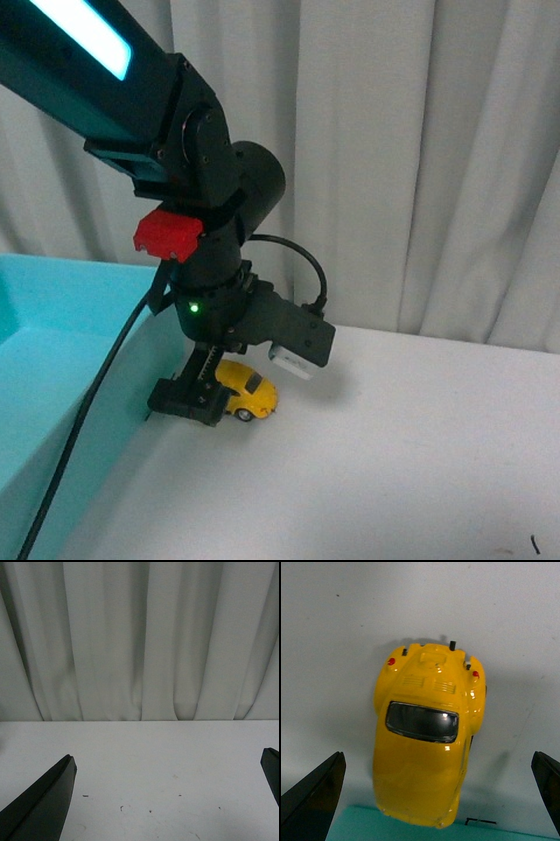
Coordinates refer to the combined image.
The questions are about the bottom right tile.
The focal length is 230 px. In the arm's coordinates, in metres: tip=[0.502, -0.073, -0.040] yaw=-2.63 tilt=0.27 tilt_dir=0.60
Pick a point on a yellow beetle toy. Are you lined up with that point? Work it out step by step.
Yellow beetle toy: pixel (426, 737)
Going straight down, the gripper lands at: (434, 753)
Offset right in the picture ≈ -0.001 m
Offset up in the picture ≈ 0.023 m
Picture right, in the arm's axes = (cos(yaw), sin(yaw)) = (cos(-2.63), sin(-2.63)) = (-0.872, -0.490)
Picture up, in the arm's axes = (-sin(yaw), cos(yaw)) = (0.490, -0.872)
Move = offset right × picture right + offset up × picture up = -0.001 × (-0.872, -0.490) + 0.023 × (0.490, -0.872) = (0.012, -0.020) m
Goal = tip + move = (0.502, -0.073) + (0.012, -0.020) = (0.514, -0.093) m
Distance to move = √(0.012² + (-0.020)²) = 0.023 m
Lined up (within 0.02 m)? 0.023 ≥ 0.02, so no
